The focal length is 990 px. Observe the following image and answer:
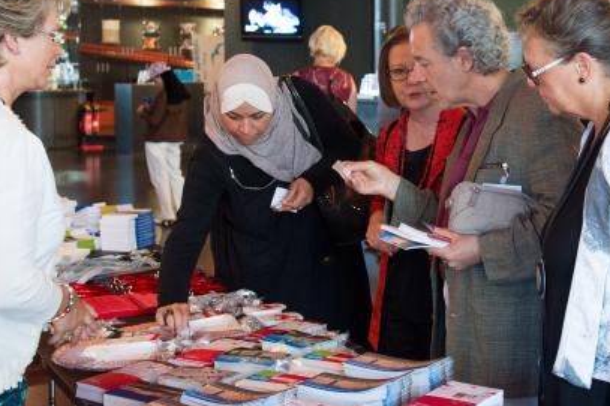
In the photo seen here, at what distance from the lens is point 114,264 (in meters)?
3.74

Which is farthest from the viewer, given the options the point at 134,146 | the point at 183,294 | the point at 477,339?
the point at 134,146

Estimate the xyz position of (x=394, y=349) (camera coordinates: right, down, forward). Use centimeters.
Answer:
(27, 45, 302)

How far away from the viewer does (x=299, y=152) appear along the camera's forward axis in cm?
327

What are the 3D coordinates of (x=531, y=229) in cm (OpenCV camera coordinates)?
(54, 6, 232)

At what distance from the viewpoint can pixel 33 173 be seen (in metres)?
1.92

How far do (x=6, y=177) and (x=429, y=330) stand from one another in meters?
1.50

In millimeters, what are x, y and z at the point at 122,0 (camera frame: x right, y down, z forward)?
(-3496, -3887, 19276)

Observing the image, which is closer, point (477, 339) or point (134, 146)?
point (477, 339)

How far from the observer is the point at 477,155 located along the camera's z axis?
2438 mm

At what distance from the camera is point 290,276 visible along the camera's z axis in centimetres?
325

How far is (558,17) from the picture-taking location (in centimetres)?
189

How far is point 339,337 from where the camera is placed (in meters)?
2.42

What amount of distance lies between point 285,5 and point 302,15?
0.98 ft

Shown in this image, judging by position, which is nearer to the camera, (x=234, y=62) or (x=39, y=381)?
(x=234, y=62)

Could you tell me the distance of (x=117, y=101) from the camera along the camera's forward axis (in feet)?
58.0

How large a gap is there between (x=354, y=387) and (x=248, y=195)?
1.35m

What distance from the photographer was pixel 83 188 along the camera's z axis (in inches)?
491

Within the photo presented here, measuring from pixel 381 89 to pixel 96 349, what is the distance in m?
1.47

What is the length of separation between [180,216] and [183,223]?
48mm

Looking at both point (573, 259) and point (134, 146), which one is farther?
point (134, 146)

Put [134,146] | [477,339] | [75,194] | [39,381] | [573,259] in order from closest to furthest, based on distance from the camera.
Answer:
[573,259], [477,339], [39,381], [75,194], [134,146]

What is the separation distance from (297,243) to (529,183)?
1.06 m
